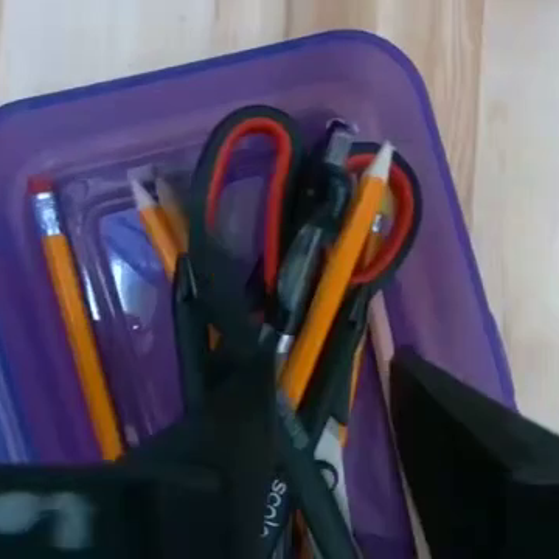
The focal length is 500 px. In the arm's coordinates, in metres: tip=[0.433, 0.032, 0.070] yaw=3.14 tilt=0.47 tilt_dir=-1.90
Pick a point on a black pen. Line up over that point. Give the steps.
Black pen: pixel (298, 274)
Spot straight below the gripper: (308, 363)
Error right in the image: about -0.003 m
Error up in the image: about 0.025 m
Image right, in the arm's axes = (cos(yaw), sin(yaw)) = (cos(3.14), sin(3.14)) = (-1.000, 0.002)
Image up, in the arm's axes = (-sin(yaw), cos(yaw)) = (-0.002, -1.000)
Move = error right * image right + error up * image up = -0.003 * (-1.000, 0.002) + 0.025 * (-0.002, -1.000) = (0.003, -0.025) m
New position = tip + move = (0.433, 0.032) + (0.003, -0.025) = (0.436, 0.007) m
Distance to move = sqrt(0.003^2 + (-0.025)^2) = 0.025 m
Lined up before the move (within 0.02 m)? 0.025 >= 0.02, so no
